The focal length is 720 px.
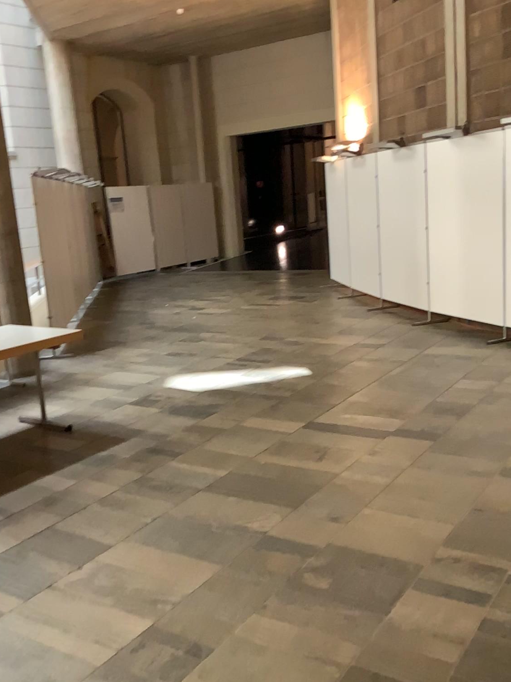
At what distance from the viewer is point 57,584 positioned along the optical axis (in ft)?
10.0

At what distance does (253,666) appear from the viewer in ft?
7.98

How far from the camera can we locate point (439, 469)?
3972mm

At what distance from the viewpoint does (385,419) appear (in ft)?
16.0

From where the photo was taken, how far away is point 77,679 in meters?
2.43

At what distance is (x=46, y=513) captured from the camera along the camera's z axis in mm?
3770

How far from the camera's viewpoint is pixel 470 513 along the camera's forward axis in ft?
11.2

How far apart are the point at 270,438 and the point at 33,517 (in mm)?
1593

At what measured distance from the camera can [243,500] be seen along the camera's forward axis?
149 inches

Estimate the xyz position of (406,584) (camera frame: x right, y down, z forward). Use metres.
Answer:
(0.60, 0.97, 2.87)

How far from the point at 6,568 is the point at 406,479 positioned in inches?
80.8

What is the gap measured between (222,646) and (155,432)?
250 cm

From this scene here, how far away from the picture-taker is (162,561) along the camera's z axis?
3194 millimetres

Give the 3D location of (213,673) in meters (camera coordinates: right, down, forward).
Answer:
(-0.14, 1.11, 2.41)

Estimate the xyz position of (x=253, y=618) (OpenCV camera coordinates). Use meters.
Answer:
(-0.01, 1.04, 2.71)
